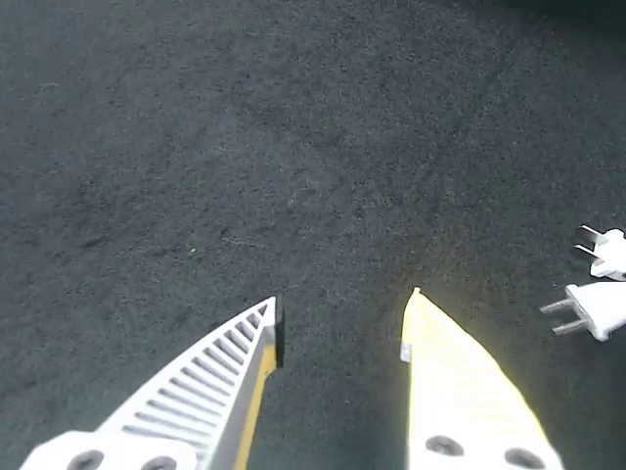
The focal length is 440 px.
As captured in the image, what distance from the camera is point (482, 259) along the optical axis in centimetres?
21.4

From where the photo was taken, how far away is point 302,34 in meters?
0.268

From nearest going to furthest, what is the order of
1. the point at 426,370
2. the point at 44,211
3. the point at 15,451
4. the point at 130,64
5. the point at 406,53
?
1. the point at 426,370
2. the point at 15,451
3. the point at 44,211
4. the point at 130,64
5. the point at 406,53

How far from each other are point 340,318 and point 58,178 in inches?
5.88

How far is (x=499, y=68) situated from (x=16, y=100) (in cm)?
27.1

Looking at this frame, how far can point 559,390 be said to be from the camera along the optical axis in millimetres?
191

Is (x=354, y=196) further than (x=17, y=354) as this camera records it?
Yes

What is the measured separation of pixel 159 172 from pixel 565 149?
0.716 feet

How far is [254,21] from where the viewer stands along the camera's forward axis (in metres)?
0.269

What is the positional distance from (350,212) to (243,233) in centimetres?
5.4

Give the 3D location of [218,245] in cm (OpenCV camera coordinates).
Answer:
(-3.9, 0.7, 20.6)

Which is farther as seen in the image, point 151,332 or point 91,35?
point 91,35

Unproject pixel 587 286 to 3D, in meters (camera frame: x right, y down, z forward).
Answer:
(0.129, 0.026, 0.202)

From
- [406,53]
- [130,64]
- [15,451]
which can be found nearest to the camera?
[15,451]

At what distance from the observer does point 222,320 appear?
0.627 ft

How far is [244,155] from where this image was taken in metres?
0.228

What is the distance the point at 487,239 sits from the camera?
0.219m

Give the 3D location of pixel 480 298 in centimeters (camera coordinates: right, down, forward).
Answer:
(8.2, 3.1, 20.5)

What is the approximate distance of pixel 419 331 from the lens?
11.4cm

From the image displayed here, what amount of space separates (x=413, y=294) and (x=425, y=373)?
109mm

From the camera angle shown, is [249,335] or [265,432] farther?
[265,432]

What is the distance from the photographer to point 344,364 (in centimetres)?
18.8

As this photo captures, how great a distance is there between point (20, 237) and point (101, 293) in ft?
0.155
